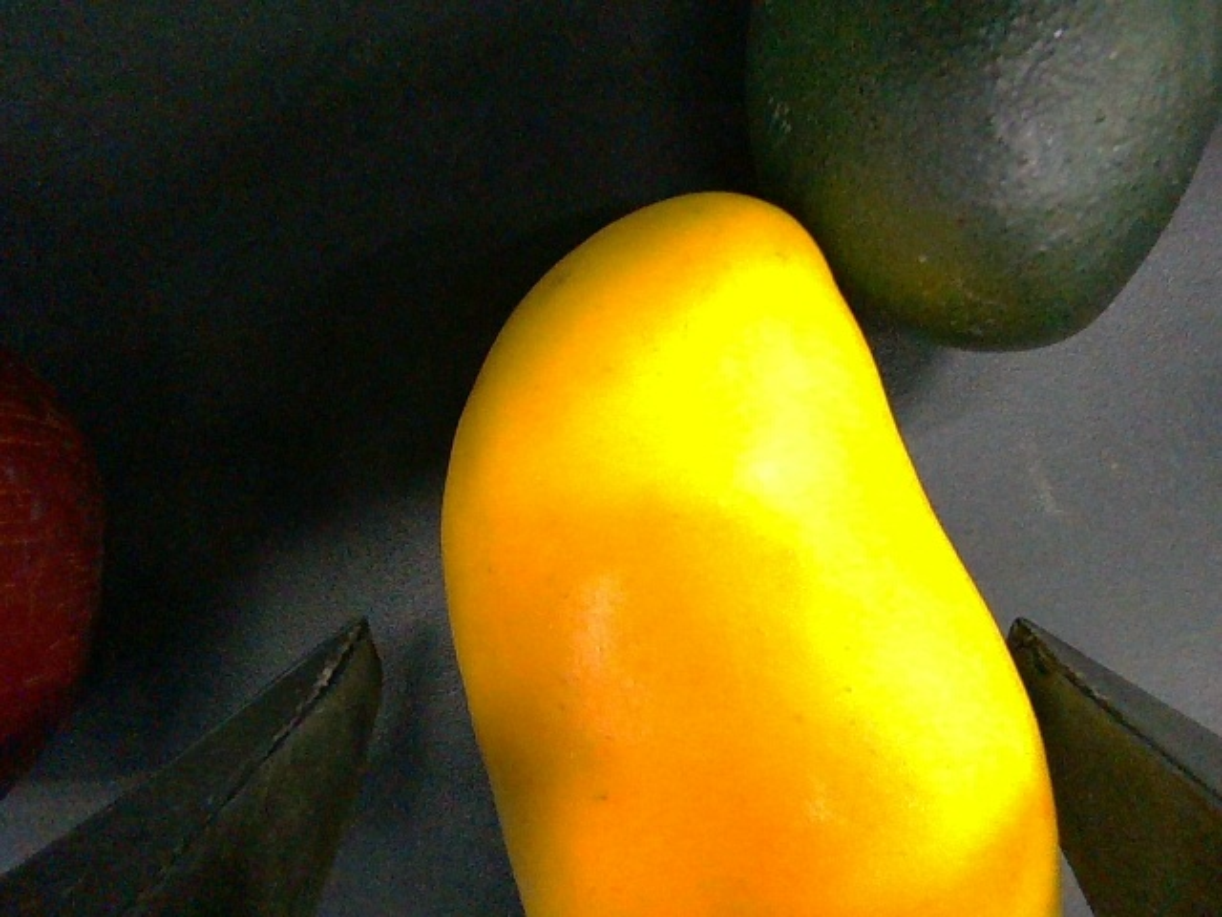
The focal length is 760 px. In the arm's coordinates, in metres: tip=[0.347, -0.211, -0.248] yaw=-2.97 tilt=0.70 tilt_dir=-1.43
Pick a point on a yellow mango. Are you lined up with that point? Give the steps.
Yellow mango: at (726, 612)
Spot straight below the gripper: (671, 638)
Offset right in the image ≈ 0.002 m
Offset up in the image ≈ 0.004 m
Image right, in the arm's axes = (cos(yaw), sin(yaw)) = (cos(-2.97), sin(-2.97)) = (-0.985, -0.171)
Image up, in the arm's axes = (-sin(yaw), cos(yaw)) = (0.171, -0.985)
Move = offset right * image right + offset up * image up = 0.002 * (-0.985, -0.171) + 0.004 * (0.171, -0.985) = (-0.001, -0.004) m
New position = tip + move = (0.347, -0.211) + (-0.001, -0.004) = (0.346, -0.215) m
Distance to move = sqrt((-0.001)^2 + (-0.004)^2) = 0.004 m
Lined up (within 0.02 m)? 0.004 < 0.02, so yes
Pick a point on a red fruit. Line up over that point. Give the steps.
Red fruit: at (39, 554)
Spot straight below the gripper: (671, 638)
Offset right in the image ≈ -0.074 m
Offset up in the image ≈ 0.009 m
Image right, in the arm's axes = (cos(yaw), sin(yaw)) = (cos(-2.97), sin(-2.97)) = (-0.985, -0.171)
Image up, in the arm's axes = (-sin(yaw), cos(yaw)) = (0.171, -0.985)
Move = offset right * image right + offset up * image up = -0.074 * (-0.985, -0.171) + 0.009 * (0.171, -0.985) = (0.074, 0.004) m
New position = tip + move = (0.347, -0.211) + (0.074, 0.004) = (0.421, -0.207) m
Distance to move = sqrt(0.074^2 + 0.004^2) = 0.074 m
Already lined up (within 0.02 m)? 0.074 >= 0.02, so no
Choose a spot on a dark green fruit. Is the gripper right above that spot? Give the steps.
Dark green fruit: at (974, 155)
Spot straight below the gripper: (671, 638)
Offset right in the image ≈ 0.029 m
Offset up in the image ≈ 0.053 m
Image right, in the arm's axes = (cos(yaw), sin(yaw)) = (cos(-2.97), sin(-2.97)) = (-0.985, -0.171)
Image up, in the arm's axes = (-sin(yaw), cos(yaw)) = (0.171, -0.985)
Move = offset right * image right + offset up * image up = 0.029 * (-0.985, -0.171) + 0.053 * (0.171, -0.985) = (-0.020, -0.057) m
New position = tip + move = (0.347, -0.211) + (-0.020, -0.057) = (0.327, -0.268) m
Distance to move = sqrt((-0.020)^2 + (-0.057)^2) = 0.060 m
Lined up (within 0.02 m)? 0.060 >= 0.02, so no
